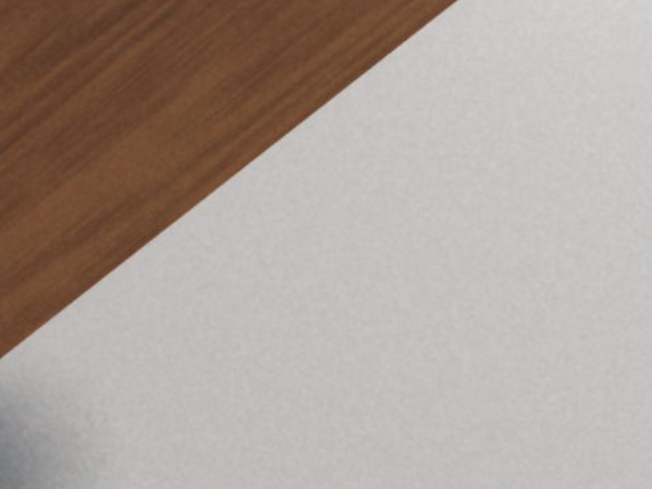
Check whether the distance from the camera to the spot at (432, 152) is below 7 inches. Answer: no
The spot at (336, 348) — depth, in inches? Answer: roughly 12.9 inches
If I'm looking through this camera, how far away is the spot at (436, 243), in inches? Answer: roughly 12.6 inches
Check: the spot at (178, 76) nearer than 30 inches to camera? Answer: yes
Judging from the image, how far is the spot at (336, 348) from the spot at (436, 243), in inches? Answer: roughly 1.9 inches
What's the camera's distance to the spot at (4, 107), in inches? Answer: roughly 11.9 inches
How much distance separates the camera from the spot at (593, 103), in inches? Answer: roughly 12.3 inches
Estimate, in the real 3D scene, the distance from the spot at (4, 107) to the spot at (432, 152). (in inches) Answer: roughly 5.3 inches
